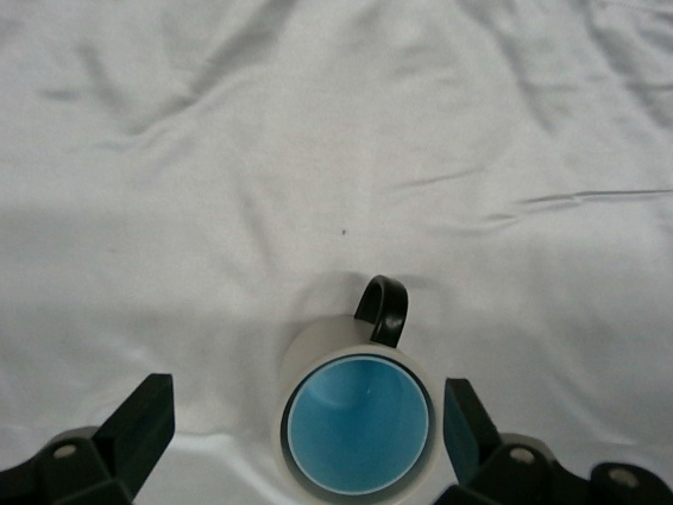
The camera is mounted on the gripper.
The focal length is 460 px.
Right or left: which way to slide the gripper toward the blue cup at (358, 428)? right
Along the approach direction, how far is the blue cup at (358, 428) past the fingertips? 12.4 centimetres
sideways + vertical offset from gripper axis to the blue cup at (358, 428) 2.3 centimetres to the right; 8.0 centimetres down
